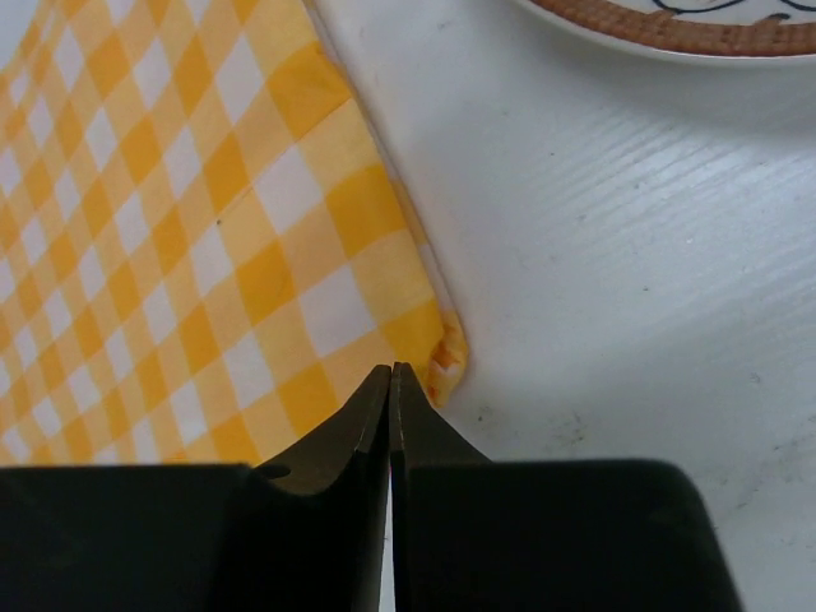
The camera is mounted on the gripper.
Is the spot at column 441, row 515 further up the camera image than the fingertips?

Nope.

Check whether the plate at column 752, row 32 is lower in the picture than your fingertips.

Nope.

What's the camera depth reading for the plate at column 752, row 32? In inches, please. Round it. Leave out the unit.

4

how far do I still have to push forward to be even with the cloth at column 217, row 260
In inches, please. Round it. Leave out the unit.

3

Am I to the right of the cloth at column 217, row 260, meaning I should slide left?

Yep.

